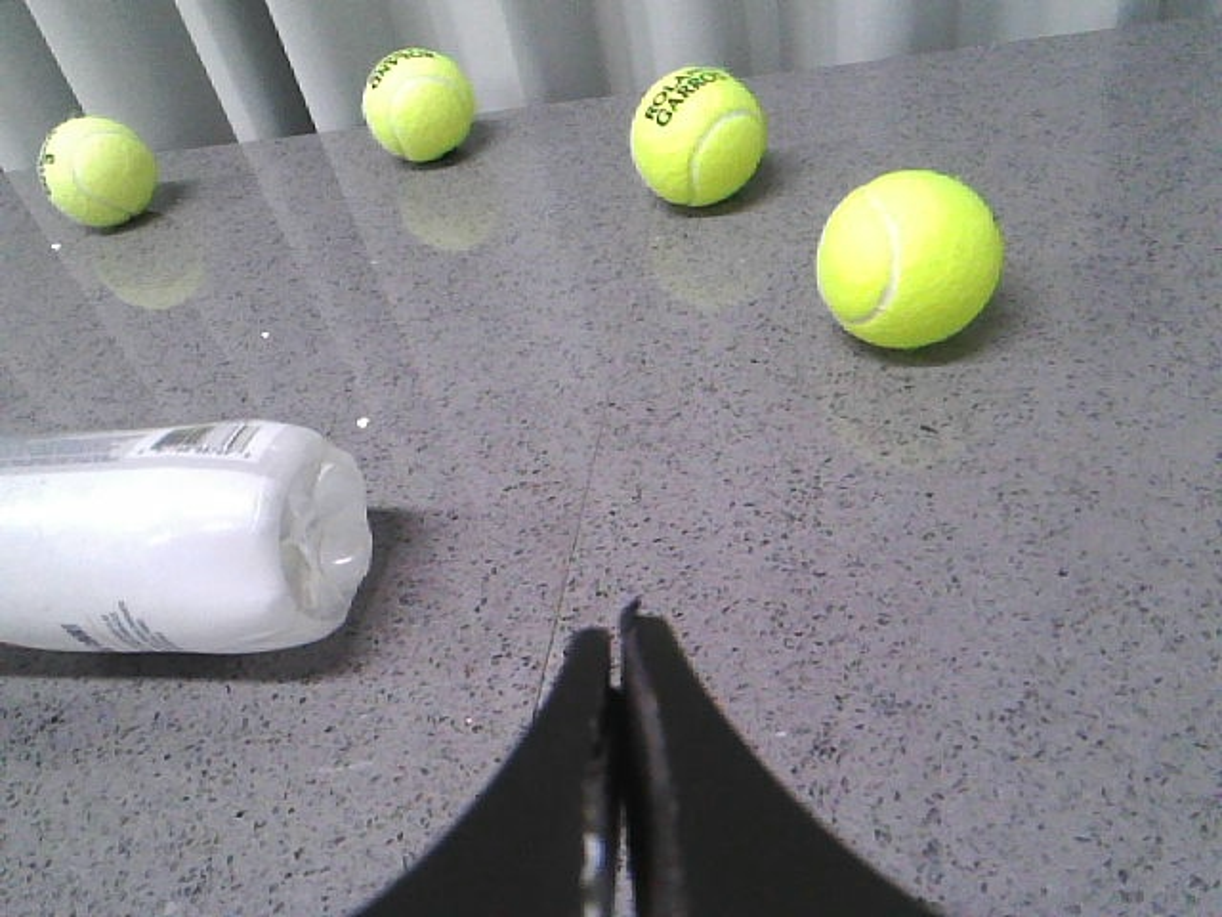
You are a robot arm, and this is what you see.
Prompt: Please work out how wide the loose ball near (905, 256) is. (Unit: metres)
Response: 0.066 metres

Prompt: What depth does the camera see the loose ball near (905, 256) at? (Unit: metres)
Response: 0.334 metres

